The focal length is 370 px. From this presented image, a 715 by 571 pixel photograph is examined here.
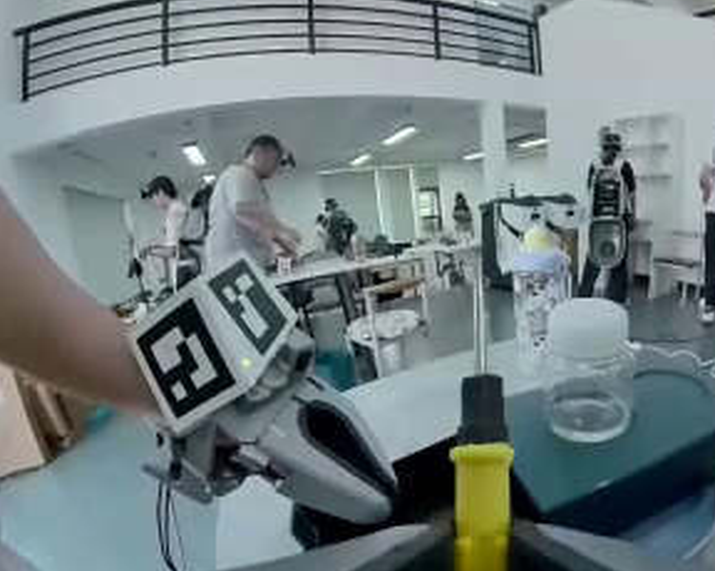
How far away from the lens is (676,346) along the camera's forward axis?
192.6 centimetres

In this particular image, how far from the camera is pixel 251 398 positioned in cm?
21.9

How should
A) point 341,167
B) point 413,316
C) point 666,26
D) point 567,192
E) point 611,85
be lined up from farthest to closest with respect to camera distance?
point 341,167 > point 567,192 > point 611,85 > point 666,26 > point 413,316

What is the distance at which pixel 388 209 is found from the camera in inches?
245.71

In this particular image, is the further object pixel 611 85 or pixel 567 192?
pixel 567 192

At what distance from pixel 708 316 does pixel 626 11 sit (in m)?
3.518

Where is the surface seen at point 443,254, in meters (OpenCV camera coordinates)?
(1.135, -0.438, 5.030)

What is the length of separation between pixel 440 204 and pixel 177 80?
3883 millimetres

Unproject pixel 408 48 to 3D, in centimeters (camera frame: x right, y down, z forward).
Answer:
(45.3, -290.7, 430.7)

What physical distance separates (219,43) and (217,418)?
476.8 cm

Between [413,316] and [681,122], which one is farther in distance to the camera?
[681,122]

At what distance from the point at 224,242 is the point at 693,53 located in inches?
171.76

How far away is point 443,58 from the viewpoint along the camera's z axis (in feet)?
14.431

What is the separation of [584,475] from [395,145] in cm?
636.4

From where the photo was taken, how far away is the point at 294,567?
77 millimetres

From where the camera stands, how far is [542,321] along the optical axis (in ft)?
1.728

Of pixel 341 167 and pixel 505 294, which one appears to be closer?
pixel 505 294

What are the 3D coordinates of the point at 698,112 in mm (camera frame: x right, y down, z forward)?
(3054, -1837, 2476)

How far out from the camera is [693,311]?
2.388 metres

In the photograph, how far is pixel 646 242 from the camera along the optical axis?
3099 mm

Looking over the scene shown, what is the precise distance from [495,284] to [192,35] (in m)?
4.327

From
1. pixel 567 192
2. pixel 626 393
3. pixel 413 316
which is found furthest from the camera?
pixel 567 192

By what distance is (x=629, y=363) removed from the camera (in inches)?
9.01
